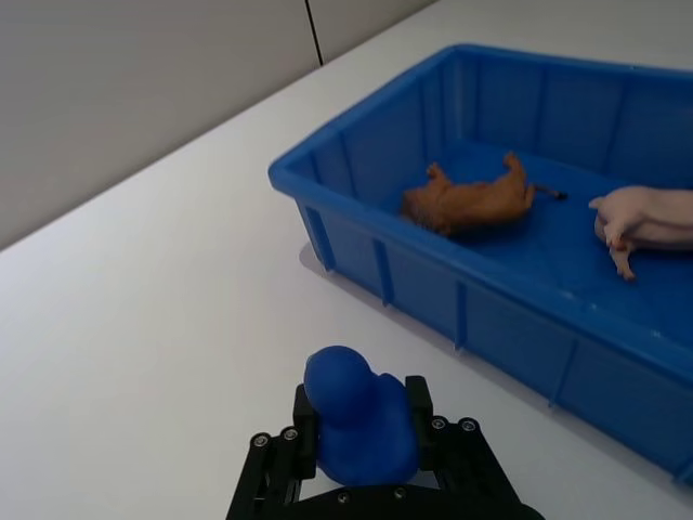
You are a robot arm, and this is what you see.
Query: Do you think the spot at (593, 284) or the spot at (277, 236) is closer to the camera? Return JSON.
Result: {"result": "spot at (593, 284)"}
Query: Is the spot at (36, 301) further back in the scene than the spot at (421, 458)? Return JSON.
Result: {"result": true}
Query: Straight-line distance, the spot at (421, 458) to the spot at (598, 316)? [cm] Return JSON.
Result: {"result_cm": 7.7}
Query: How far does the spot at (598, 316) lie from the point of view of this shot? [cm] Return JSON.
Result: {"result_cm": 12.7}
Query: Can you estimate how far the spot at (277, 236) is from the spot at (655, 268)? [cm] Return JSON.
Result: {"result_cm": 22.3}
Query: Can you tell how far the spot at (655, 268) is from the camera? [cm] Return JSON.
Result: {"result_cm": 21.7}
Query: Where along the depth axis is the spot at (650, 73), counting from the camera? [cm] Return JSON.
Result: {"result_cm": 22.2}
